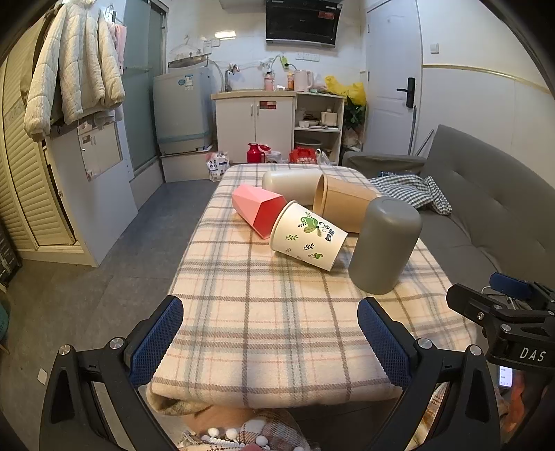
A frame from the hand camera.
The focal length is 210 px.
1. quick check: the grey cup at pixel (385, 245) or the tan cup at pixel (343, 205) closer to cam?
grey cup
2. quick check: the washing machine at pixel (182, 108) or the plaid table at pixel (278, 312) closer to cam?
plaid table
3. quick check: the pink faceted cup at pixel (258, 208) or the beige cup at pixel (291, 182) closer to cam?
pink faceted cup
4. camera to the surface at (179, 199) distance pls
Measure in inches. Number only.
62.2
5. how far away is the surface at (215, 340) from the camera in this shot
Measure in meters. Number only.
0.188
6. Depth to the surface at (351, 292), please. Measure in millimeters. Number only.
238
